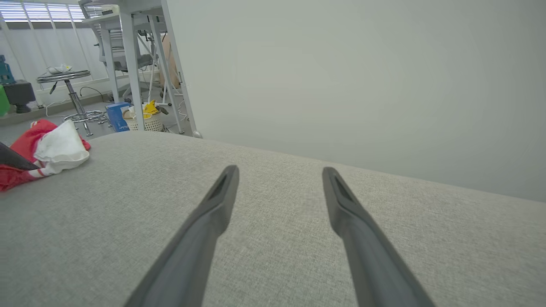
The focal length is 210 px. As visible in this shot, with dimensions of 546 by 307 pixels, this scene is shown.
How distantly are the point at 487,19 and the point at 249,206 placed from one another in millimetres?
457

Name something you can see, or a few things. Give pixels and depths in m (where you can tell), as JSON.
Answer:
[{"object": "plain wall", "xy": [362, 77], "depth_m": 0.438}, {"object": "blue box", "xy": [117, 117], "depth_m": 1.540}, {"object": "metal stool", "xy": [66, 76]}]

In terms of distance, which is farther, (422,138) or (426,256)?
(422,138)

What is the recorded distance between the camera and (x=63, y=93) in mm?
2310

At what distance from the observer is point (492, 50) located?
0.321 m

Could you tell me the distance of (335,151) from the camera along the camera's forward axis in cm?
54.5

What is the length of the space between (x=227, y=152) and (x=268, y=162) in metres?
0.084

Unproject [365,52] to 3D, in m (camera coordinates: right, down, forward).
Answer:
(0.186, -0.200, 0.414)

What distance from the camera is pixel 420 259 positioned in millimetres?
163

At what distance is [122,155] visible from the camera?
360 millimetres

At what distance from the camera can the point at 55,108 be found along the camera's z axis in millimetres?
2250

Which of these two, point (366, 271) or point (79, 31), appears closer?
point (366, 271)

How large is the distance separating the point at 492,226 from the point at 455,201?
42mm

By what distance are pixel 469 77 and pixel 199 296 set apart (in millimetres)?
497

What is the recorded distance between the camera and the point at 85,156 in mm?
339

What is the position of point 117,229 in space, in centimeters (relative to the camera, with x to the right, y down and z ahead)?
(-15.4, 7.7, 20.5)

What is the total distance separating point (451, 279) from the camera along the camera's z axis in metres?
0.147

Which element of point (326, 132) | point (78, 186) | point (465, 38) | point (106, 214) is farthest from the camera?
point (326, 132)
